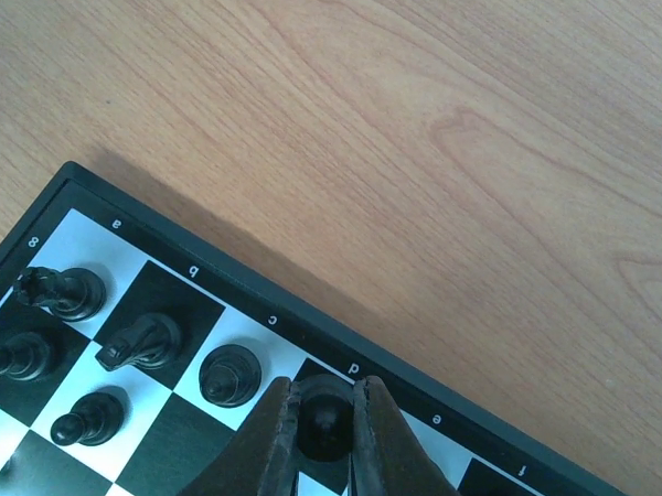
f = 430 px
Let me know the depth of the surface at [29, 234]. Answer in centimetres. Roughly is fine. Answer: 14
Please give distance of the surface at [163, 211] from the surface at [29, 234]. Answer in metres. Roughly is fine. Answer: 0.05
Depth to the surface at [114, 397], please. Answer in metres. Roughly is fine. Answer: 0.13
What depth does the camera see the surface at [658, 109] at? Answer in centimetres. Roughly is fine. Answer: 19
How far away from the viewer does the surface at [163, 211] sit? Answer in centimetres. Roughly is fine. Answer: 17
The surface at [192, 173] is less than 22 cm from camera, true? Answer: yes
